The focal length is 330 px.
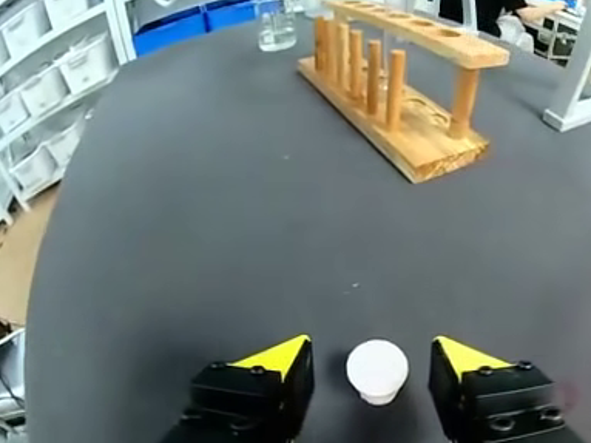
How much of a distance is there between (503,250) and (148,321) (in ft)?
0.658

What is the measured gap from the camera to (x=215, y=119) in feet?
1.008

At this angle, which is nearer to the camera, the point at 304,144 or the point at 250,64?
the point at 304,144

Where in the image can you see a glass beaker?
(275, 22)

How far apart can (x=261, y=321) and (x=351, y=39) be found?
0.713 feet

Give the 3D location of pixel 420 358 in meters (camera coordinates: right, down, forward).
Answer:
(0.051, 0.060, 0.124)

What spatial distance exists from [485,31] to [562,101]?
4.914 feet

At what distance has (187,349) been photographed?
14.8 centimetres

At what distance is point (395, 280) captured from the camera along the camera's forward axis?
154mm

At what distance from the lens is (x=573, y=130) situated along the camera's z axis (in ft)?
0.716

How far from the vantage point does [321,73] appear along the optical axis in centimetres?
31.5

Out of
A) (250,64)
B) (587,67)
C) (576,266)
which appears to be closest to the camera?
(576,266)

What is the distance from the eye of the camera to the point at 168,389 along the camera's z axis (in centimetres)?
13.5

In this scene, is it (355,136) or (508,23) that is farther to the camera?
(508,23)

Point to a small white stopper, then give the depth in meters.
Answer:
[377,369], 0.101 meters

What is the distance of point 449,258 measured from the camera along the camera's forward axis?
15.6 cm

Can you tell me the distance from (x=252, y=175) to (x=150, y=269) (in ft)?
0.318

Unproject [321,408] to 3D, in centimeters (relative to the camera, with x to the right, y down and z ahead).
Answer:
(0.7, 7.7, 11.9)

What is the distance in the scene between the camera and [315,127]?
0.868ft
